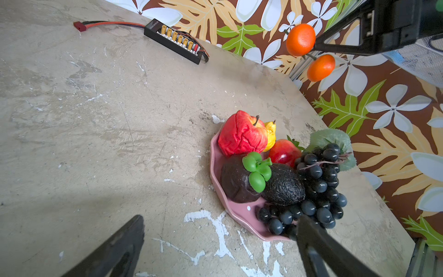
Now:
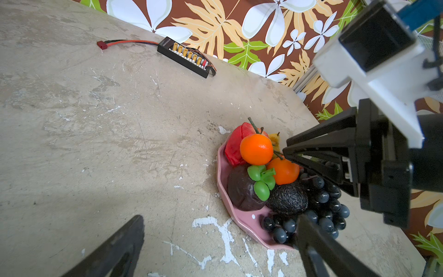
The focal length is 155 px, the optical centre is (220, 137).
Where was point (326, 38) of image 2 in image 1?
[324, 21]
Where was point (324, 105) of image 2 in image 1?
[320, 93]
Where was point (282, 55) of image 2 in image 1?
[278, 40]
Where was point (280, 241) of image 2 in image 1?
[276, 233]
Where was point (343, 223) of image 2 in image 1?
[341, 212]
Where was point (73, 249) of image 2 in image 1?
[50, 253]
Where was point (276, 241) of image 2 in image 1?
[273, 232]
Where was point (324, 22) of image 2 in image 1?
[322, 3]
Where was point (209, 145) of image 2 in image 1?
[202, 135]
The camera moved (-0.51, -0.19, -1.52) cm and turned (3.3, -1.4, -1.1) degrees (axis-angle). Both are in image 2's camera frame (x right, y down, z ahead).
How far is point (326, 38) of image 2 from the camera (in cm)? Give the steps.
In image 1: (324, 21)
Lens distortion: small, but non-square pixels can throw off triangulation
Estimated depth ~ 68.3 cm
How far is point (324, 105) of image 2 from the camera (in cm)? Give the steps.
In image 1: (320, 93)
Lens distortion: small
Without the rotation = (320, 93) rotated by (-3.3, 1.4, 1.1) degrees = (325, 104)
Disparity in x = 325 - 324 = 1 px, too small to triangulate
Estimated depth ~ 74.5 cm
